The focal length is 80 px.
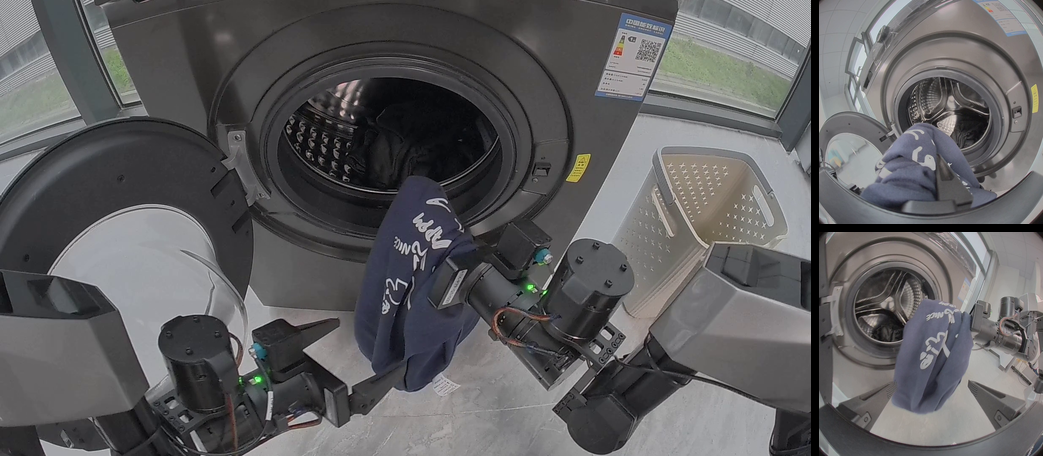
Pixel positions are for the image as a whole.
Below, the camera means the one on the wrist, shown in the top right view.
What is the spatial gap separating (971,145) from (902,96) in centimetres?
29.9

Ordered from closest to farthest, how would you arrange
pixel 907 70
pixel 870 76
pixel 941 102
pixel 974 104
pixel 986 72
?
1. pixel 986 72
2. pixel 907 70
3. pixel 870 76
4. pixel 974 104
5. pixel 941 102

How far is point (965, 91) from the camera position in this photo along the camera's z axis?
1.294 ft

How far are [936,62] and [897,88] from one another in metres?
0.13

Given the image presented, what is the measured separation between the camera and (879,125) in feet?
0.85

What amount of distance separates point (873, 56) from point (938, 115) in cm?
47.8

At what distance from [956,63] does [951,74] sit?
0.083ft

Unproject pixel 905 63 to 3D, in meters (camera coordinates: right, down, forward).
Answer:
(-0.064, -0.121, 0.163)

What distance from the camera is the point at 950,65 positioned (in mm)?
130

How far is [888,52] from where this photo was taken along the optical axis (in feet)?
0.52

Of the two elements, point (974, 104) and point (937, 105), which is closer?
point (974, 104)

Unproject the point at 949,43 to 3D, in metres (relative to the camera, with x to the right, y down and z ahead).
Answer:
(0.036, -0.127, 0.109)

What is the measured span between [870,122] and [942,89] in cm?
40.3

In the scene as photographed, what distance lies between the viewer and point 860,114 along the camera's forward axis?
0.764ft

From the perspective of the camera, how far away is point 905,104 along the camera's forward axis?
0.825 ft

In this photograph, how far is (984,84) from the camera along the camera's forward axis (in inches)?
4.58

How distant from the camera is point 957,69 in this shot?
0.415 ft

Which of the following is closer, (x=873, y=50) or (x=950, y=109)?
(x=873, y=50)

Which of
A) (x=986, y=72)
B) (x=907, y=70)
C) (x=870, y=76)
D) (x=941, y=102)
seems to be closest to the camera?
(x=986, y=72)

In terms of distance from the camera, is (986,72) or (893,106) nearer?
(986,72)

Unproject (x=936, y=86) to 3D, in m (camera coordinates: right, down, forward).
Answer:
(0.034, -0.165, 0.467)

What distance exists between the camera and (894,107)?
24.4 cm

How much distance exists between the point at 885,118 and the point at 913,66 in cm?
24.1
